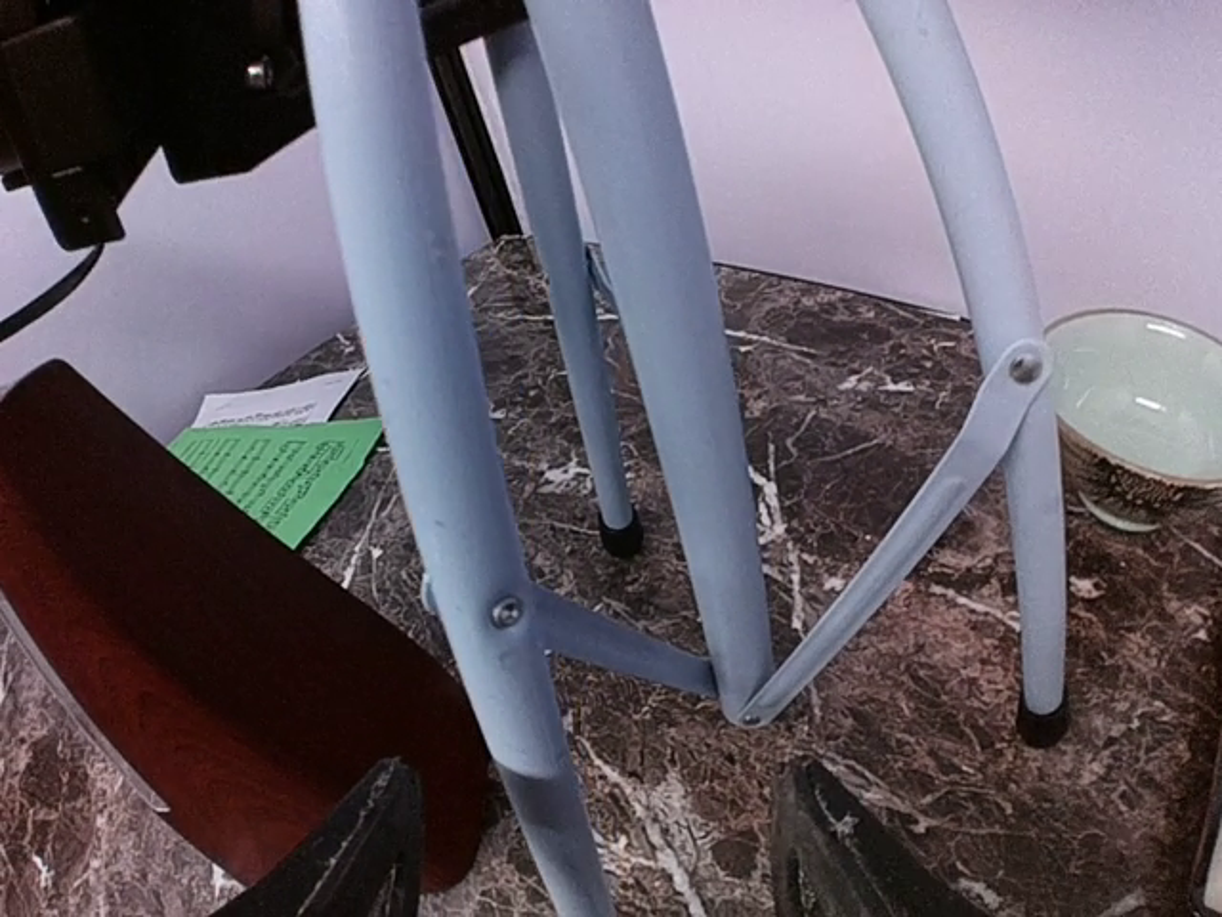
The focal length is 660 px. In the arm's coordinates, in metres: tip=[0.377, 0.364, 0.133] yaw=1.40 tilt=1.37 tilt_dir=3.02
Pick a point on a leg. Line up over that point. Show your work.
Leg: pixel (413, 381)
Going straight down, the gripper lands: below the picture
Gap right in the picture ≈ -0.005 m
Gap up in the picture ≈ 0.019 m
Picture right, in the arm's axes = (cos(yaw), sin(yaw)) = (cos(1.40), sin(1.40)) = (0.170, 0.985)
Picture up, in the arm's axes = (-sin(yaw), cos(yaw)) = (-0.985, 0.170)
Move = gap right × picture right + gap up × picture up = -0.005 × (0.170, 0.985) + 0.019 × (-0.985, 0.170) = (-0.020, -0.002) m
New position = tip + move = (0.377, 0.364) + (-0.020, -0.002) = (0.357, 0.362) m
Length of the move = √((-0.020)² + (-0.002)²) = 0.02010 m
Lined up already (within 0.02 m)? 0.02010 ≥ 0.02, so no
